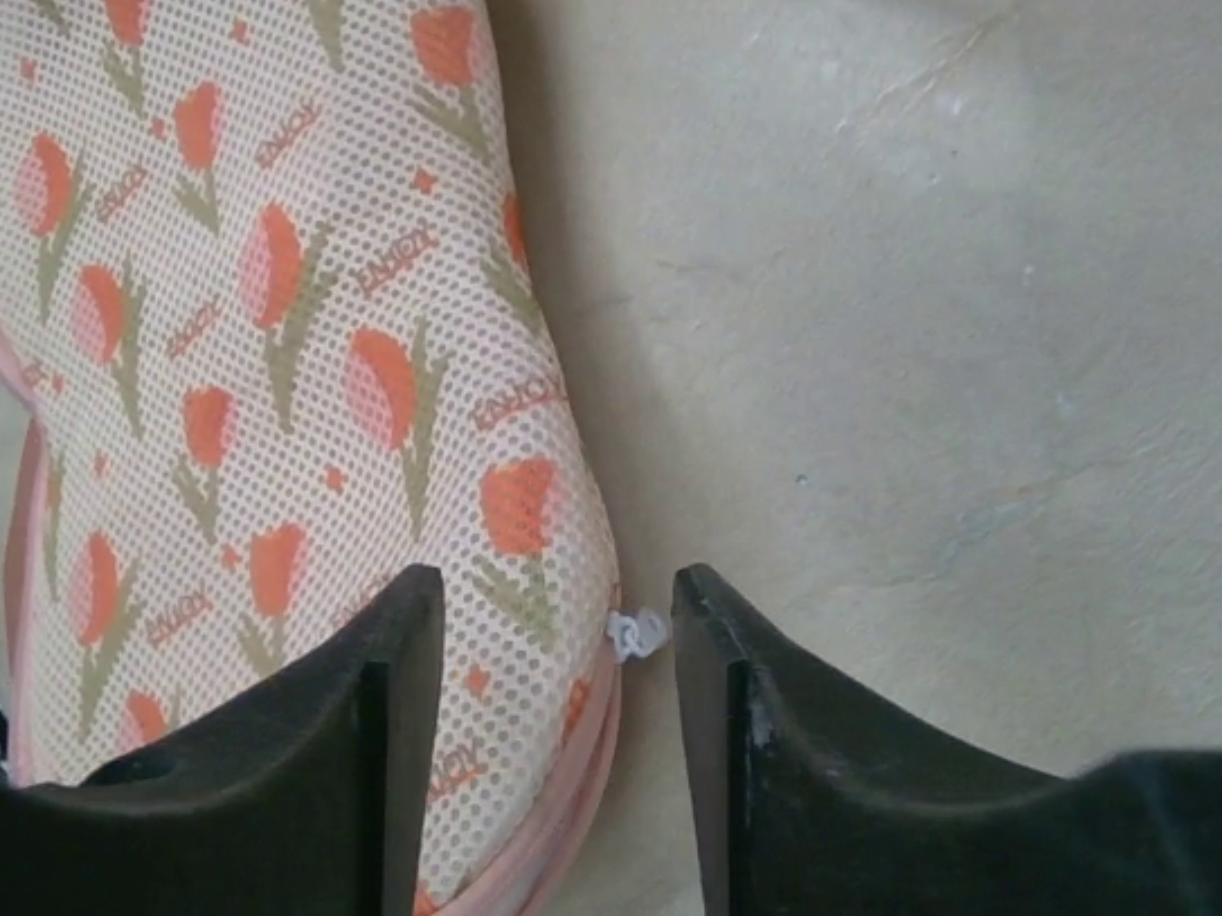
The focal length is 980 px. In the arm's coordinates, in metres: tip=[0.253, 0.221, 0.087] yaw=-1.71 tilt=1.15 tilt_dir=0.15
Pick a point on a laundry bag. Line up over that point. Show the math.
Laundry bag: at (221, 140)
Going straight down, the gripper lands at: (743, 600)
Offset right in the picture ≈ -0.116 m
Offset up in the picture ≈ 0.118 m
Picture right, in the arm's axes = (cos(yaw), sin(yaw)) = (cos(-1.71), sin(-1.71)) = (-0.139, -0.990)
Picture up, in the arm's axes = (-sin(yaw), cos(yaw)) = (0.990, -0.139)
Move = offset right × picture right + offset up × picture up = -0.116 × (-0.139, -0.990) + 0.118 × (0.990, -0.139) = (0.133, 0.098) m
New position = tip + move = (0.253, 0.221) + (0.133, 0.098) = (0.386, 0.319) m
Distance to move = √(0.133² + 0.098²) = 0.165 m
Lined up to begin with (within 0.02 m)? 0.165 ≥ 0.02, so no
